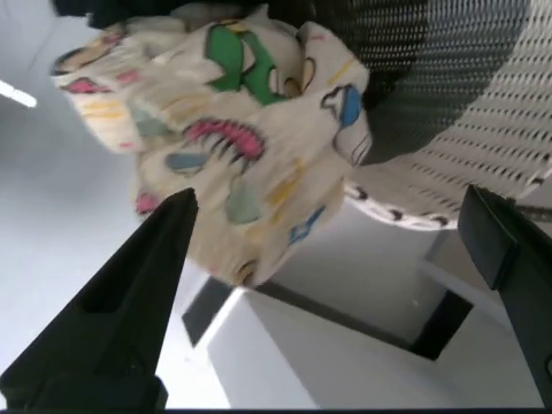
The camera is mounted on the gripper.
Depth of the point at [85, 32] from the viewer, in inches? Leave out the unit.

20.0

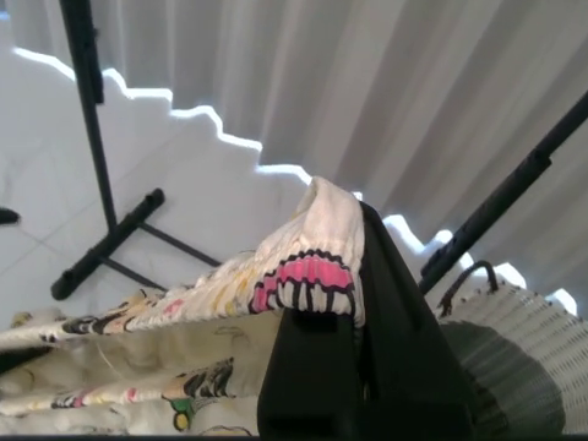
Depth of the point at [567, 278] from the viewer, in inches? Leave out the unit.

46.6

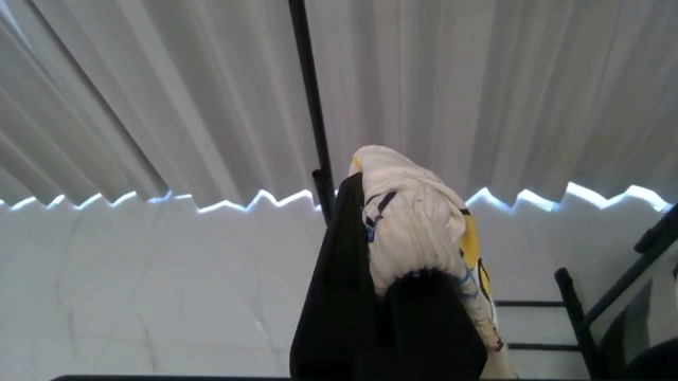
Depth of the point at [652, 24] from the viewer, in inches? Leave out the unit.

35.2

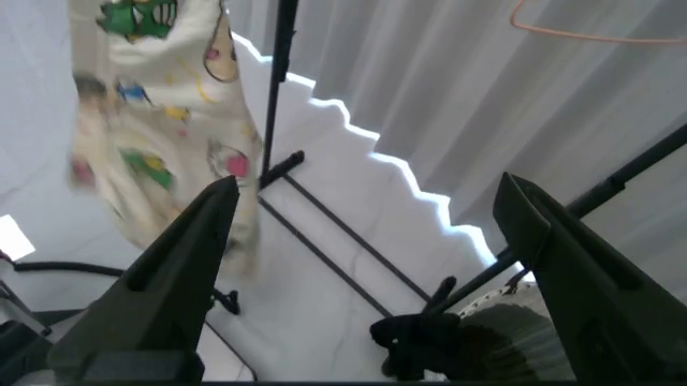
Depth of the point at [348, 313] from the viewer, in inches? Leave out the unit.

41.7

